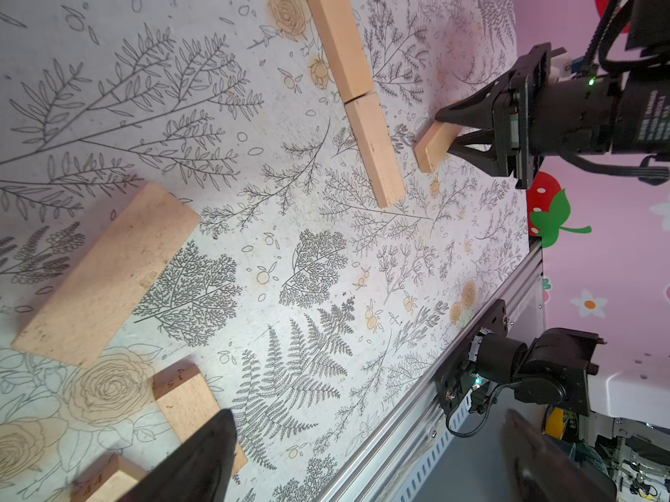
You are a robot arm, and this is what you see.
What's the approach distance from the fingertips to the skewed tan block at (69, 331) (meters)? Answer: 0.042 m
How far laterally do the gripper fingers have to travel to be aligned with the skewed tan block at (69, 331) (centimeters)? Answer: Left by 14.3 cm
